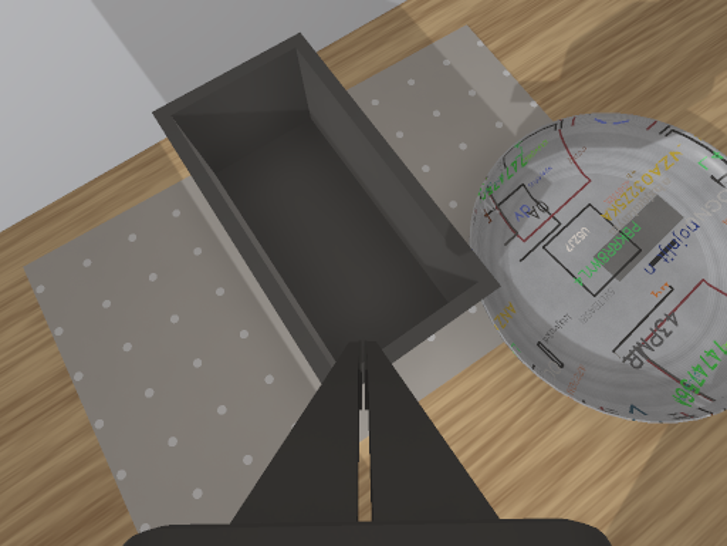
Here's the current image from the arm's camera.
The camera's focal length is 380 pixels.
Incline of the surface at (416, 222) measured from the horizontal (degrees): 90°
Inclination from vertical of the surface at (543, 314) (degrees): 90°
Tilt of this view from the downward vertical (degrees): 15°
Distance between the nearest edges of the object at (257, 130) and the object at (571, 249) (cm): 0.4 centimeters
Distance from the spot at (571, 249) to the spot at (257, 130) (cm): 24.7 centimeters
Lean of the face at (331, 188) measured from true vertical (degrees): 90°
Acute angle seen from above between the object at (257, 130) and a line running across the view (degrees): 56°
